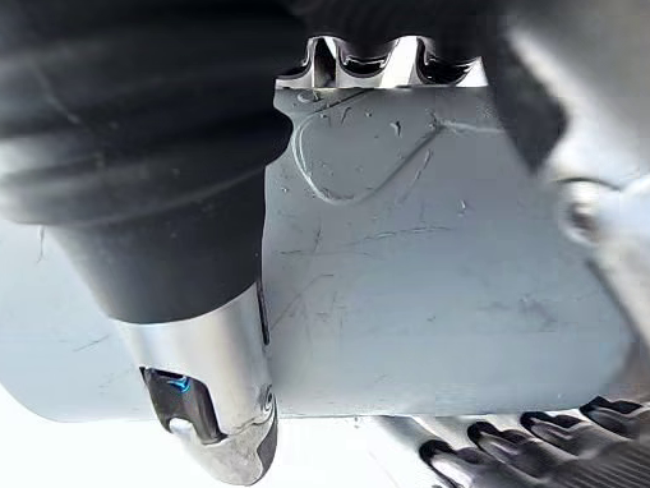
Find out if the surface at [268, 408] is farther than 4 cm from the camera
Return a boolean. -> true
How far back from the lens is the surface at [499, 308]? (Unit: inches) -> 3.5 in
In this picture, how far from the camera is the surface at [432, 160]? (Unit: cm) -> 8.6 cm
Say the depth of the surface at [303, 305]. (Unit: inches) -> 3.4 in
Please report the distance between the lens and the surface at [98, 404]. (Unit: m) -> 0.092 m
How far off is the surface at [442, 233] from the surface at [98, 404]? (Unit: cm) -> 9.1 cm
